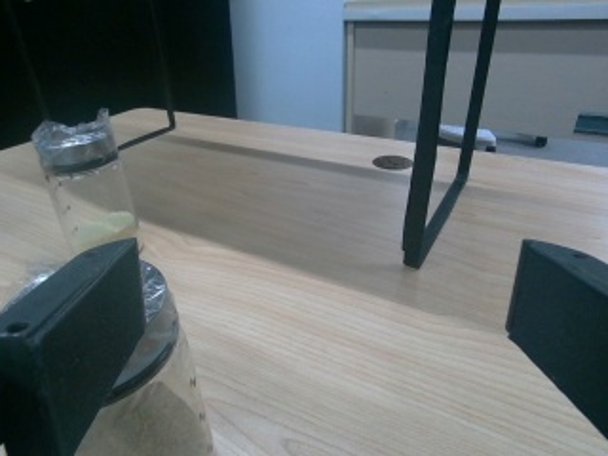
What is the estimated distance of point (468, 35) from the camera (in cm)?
141.8

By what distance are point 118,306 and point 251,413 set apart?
170mm

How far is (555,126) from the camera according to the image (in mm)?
1388

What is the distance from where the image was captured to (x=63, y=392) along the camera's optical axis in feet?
0.20

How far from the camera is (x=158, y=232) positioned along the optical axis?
15.58 inches

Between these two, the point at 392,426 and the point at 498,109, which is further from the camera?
the point at 498,109

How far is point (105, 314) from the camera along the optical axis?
0.243ft

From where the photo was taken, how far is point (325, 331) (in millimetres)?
282

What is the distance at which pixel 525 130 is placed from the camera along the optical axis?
144.7cm

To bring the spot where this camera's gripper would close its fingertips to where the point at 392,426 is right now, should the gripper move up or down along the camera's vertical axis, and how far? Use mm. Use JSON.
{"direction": "down", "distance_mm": 99}

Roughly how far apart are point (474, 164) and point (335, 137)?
209 mm

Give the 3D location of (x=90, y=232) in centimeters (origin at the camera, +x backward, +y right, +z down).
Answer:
(-33.7, -17.8, 0.4)

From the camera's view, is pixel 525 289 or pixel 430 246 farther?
pixel 430 246

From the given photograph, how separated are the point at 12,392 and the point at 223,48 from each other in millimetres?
1821

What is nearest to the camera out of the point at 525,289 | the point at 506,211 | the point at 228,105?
the point at 525,289

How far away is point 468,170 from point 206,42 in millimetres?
1410

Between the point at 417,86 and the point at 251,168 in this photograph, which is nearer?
the point at 251,168

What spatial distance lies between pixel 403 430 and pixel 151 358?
0.486ft

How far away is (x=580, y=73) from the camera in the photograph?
1.28m

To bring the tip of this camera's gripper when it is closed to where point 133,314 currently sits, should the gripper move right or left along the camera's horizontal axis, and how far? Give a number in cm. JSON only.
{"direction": "left", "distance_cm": 4.1}

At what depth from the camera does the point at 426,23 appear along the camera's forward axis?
1.48 metres

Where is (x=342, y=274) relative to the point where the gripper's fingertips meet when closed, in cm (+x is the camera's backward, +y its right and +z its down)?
(-22.6, 2.7, 3.1)

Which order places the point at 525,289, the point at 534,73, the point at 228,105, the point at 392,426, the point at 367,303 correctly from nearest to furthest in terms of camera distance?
1. the point at 525,289
2. the point at 392,426
3. the point at 367,303
4. the point at 534,73
5. the point at 228,105

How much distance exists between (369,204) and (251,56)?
5.626 feet

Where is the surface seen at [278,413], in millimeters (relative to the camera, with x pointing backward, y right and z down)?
(-226, -14, 102)

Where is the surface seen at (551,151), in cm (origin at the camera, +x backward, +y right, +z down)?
(-162.0, 95.1, -29.6)

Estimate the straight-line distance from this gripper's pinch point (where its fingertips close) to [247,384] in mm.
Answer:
160
